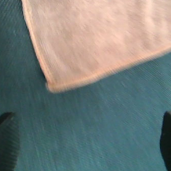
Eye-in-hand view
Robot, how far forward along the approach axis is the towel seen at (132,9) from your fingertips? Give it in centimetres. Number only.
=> 14.0
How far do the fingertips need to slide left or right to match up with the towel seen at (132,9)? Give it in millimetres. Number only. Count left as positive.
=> -42
